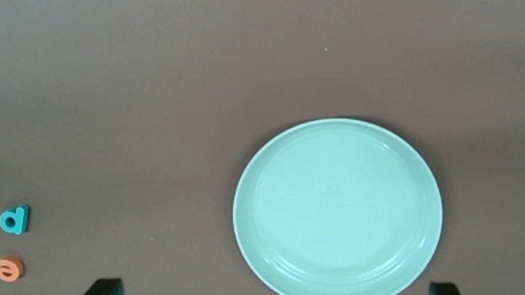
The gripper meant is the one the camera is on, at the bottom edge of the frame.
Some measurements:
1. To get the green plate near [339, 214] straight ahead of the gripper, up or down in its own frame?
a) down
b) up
a
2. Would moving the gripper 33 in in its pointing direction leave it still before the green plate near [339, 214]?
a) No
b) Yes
a
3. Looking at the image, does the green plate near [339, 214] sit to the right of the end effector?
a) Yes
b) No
a
